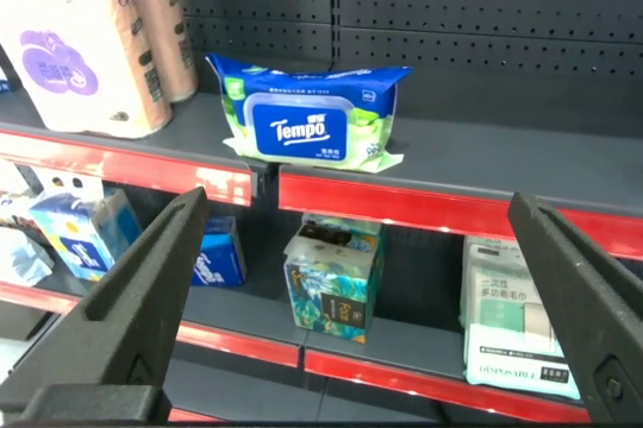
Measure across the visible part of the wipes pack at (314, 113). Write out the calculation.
Real span ≈ 17.1 cm
Endpoints: (224, 108), (392, 119)
Span in the image = √((392 − 224)² + (119 − 108)²) = 168 px
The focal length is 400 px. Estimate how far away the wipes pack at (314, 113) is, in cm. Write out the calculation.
Distance = focal length × real span / span in the image = 400 × 17.1 / 168 = 40.7 cm
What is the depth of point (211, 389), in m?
0.917
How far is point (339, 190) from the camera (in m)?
0.413
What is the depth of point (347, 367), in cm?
69.2
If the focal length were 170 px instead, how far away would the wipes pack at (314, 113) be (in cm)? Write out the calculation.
Distance = focal length × real span / span in the image = 170 × 17.1 / 168 = 17.3 cm
